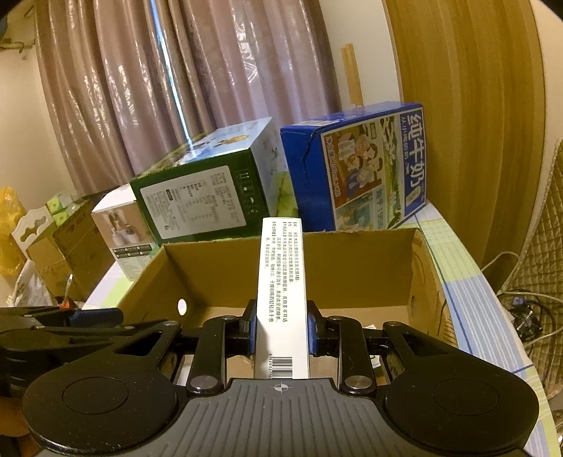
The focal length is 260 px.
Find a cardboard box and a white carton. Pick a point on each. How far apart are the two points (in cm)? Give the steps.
Cardboard box: at (356, 164), depth ≈ 36.5 cm
White carton: at (282, 341), depth ≈ 10.9 cm
Difference in the image plane ≈ 19.4 cm
Depth difference = 36.5 − 10.9 = 25.6 cm
Total distance = √(difference in the image plane² + depth difference²) = √(19.4² + 25.6²) = 32.1 cm
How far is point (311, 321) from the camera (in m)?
0.110
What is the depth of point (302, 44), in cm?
101.1
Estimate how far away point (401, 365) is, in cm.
6.3
